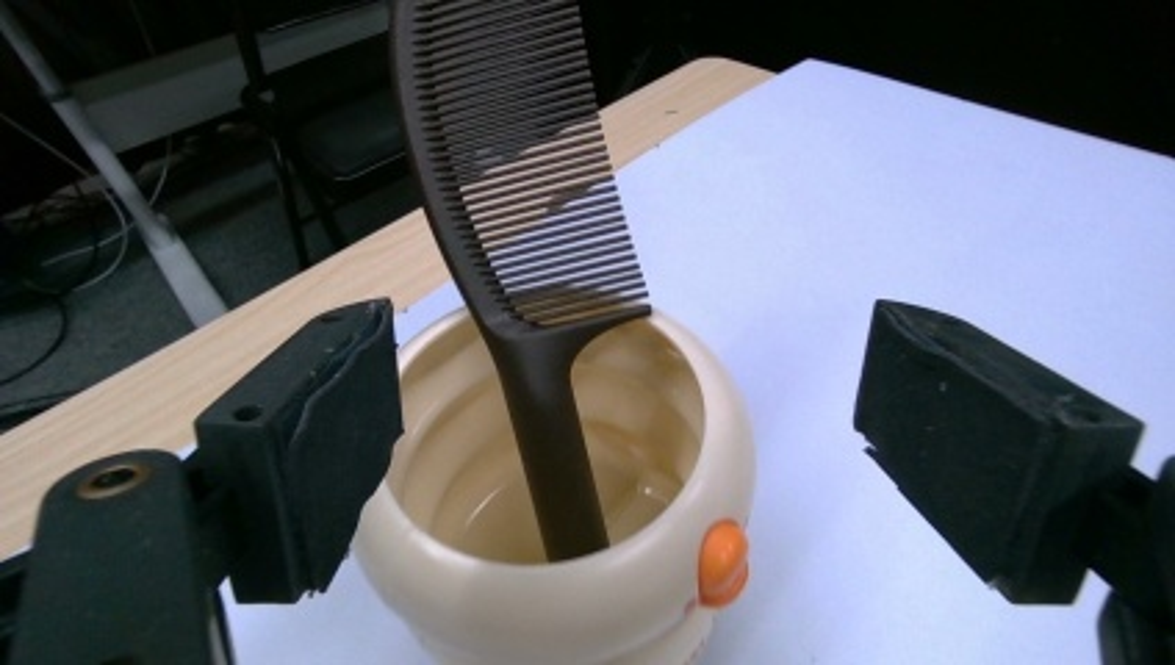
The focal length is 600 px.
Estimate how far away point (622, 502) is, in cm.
21.6
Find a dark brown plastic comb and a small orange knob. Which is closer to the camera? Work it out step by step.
Dark brown plastic comb: pixel (500, 112), depth ≈ 14.4 cm
Small orange knob: pixel (724, 569), depth ≈ 12.4 cm
Comparison: 12.4 < 14.4
Answer: small orange knob
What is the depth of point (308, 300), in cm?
35.3
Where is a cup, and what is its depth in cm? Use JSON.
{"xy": [619, 605], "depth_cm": 11.9}
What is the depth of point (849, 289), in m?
0.306
